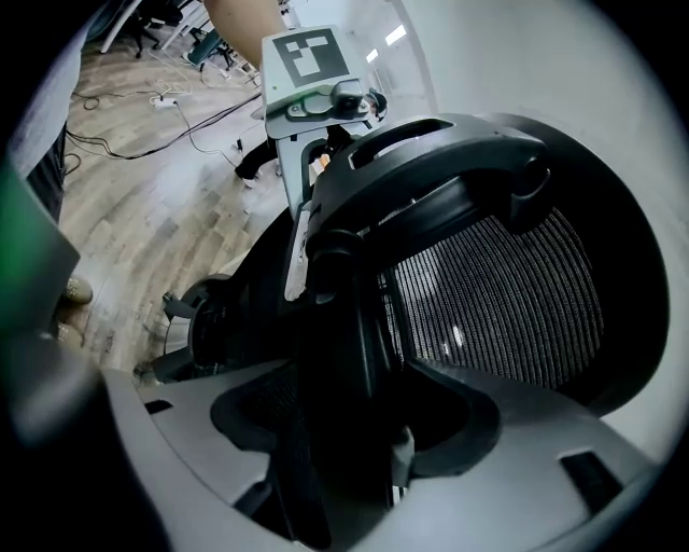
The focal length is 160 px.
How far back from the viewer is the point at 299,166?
14.5 cm

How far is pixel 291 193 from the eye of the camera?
0.147 meters

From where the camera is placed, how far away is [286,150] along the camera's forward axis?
0.455 ft

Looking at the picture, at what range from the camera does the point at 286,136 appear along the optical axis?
13.4cm

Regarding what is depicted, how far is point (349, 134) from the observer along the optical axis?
14.7 centimetres

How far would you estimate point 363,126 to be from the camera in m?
0.146
